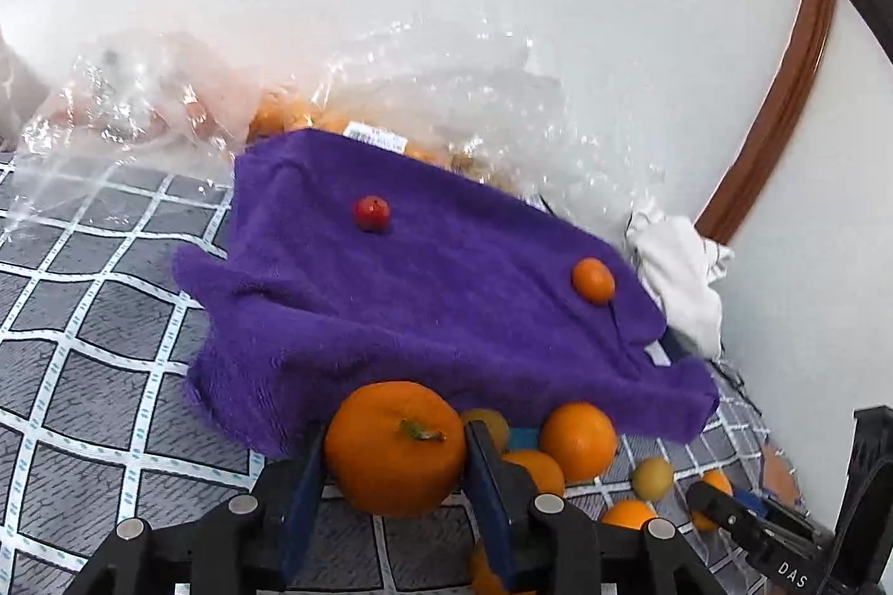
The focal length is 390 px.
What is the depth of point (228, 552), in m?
0.060
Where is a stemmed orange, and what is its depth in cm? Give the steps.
Location: (395, 447)
Edge pixels: (324, 450), (465, 450)
Apparent size = 465 − 324 = 141 px
True size ≈ 3.9 cm
Depth = focal length × true size ÷ apparent size = 390 × 3.9 ÷ 141 = 10.8 cm
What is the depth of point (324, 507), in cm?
12.0
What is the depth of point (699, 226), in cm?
55.6
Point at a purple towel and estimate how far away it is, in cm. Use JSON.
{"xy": [433, 297], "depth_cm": 22.2}
